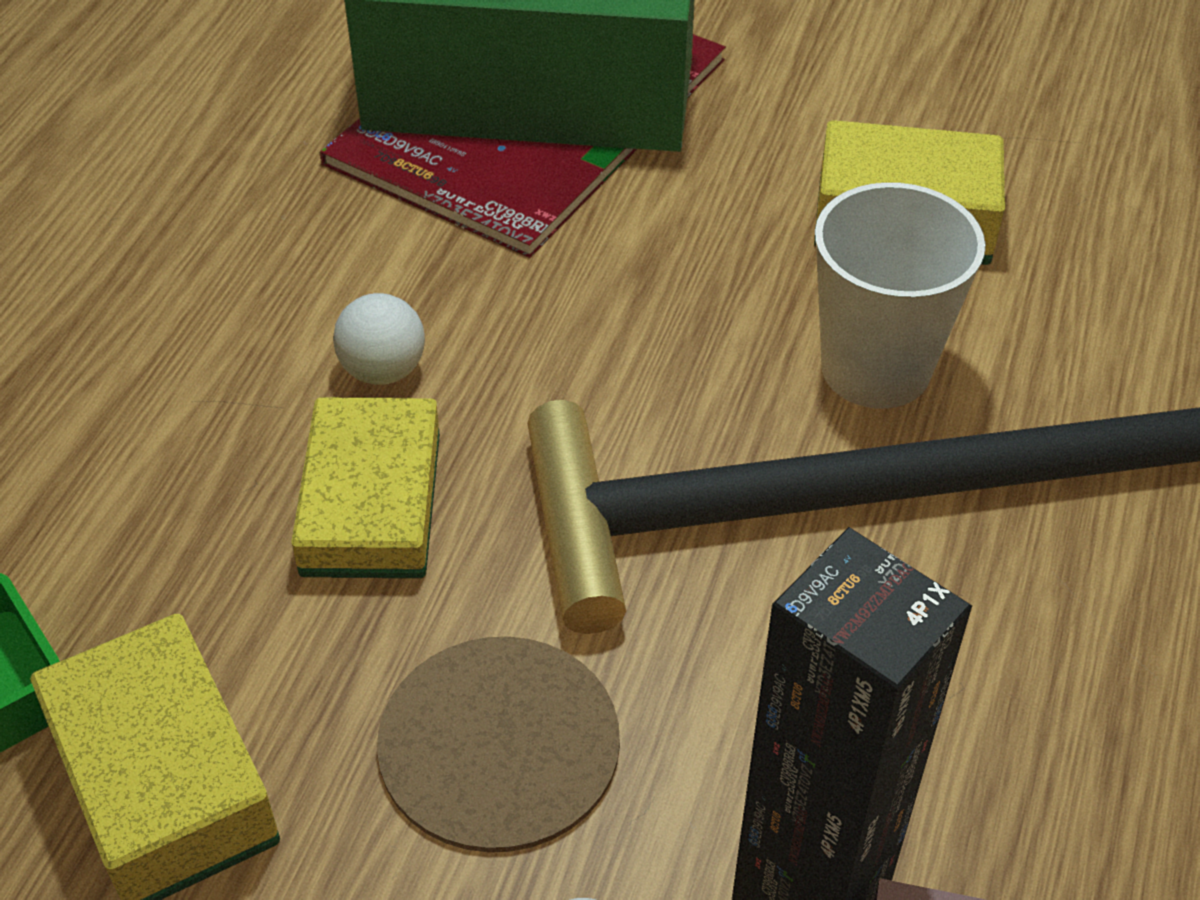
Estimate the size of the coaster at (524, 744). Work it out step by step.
Real size ≈ 9.6 cm
Edge pixels: (377, 744), (619, 744)
Size in the image = 619 − 377 = 242 px
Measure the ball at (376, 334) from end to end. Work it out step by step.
Real size ≈ 4.2 cm
Edge pixels: (358, 298), (399, 379)
Size in the image = √((399 − 358)² + (379 − 298)²) = 91 px
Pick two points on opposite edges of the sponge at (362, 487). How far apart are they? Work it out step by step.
Real size ≈ 5.8 cm
Edge pixels: (301, 481), (433, 494)
Size in the image = √((433 − 301)² + (494 − 481)²) = 133 px
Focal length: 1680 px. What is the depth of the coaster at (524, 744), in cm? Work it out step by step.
Depth = focal length × real size / size in the image = 1680 × 9.6 / 242 = 66.6 cm
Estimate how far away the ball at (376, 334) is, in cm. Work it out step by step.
Depth = focal length × real size / size in the image = 1680 × 4.2 / 91 = 77.5 cm
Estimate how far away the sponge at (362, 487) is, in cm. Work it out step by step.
Depth = focal length × real size / size in the image = 1680 × 5.8 / 133 = 73.3 cm
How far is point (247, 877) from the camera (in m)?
0.633
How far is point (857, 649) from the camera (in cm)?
47.2
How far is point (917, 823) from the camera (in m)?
0.648
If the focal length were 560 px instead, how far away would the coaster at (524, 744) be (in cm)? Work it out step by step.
Depth = focal length × real size / size in the image = 560 × 9.6 / 242 = 22.2 cm
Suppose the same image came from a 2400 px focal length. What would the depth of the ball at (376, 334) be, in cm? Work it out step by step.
Depth = focal length × real size / size in the image = 2400 × 4.2 / 91 = 110.8 cm
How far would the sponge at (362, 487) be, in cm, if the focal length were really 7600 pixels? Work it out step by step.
Depth = focal length × real size / size in the image = 7600 × 5.8 / 133 = 331.4 cm
